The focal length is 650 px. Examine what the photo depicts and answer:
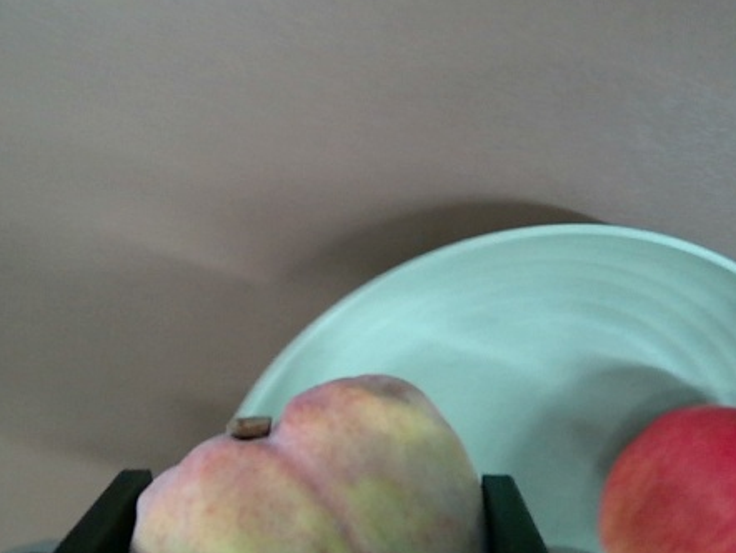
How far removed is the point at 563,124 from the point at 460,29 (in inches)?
1.76

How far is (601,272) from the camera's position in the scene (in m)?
0.206

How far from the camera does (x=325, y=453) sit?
0.117 metres

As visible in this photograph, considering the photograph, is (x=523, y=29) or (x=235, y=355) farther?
(x=235, y=355)

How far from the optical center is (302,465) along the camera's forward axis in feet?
0.379

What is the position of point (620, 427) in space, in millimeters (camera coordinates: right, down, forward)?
(89, 53, 229)

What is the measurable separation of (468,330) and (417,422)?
3.55 inches

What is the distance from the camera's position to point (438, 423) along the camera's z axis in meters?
0.130

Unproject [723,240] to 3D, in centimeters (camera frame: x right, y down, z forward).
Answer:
(12.1, -1.2, 21.9)

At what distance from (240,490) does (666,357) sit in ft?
0.536

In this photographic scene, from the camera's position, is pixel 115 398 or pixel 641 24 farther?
pixel 115 398

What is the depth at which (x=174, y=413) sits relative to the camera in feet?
0.735

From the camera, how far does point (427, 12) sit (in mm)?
194

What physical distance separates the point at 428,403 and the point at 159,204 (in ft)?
0.385

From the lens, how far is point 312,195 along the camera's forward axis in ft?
0.678

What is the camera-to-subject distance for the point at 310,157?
0.667 ft

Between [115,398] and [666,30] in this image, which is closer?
[666,30]

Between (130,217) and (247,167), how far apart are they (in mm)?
41

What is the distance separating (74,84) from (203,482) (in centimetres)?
13.6

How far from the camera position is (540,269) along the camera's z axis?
204 mm

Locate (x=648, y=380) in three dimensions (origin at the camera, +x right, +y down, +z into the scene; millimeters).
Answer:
(97, 36, 224)
